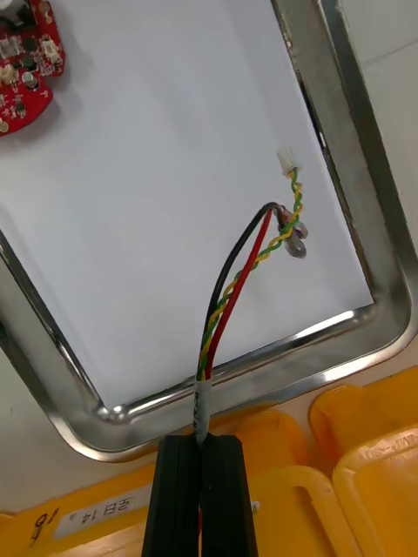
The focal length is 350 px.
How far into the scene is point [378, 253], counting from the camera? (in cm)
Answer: approx. 21.9 centimeters
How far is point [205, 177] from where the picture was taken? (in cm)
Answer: approx. 21.9 centimeters
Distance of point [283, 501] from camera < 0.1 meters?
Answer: no
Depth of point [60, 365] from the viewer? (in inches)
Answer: approx. 9.3 inches
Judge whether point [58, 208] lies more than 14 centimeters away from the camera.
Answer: yes
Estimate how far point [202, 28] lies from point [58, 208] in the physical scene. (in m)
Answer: approx. 0.139 meters
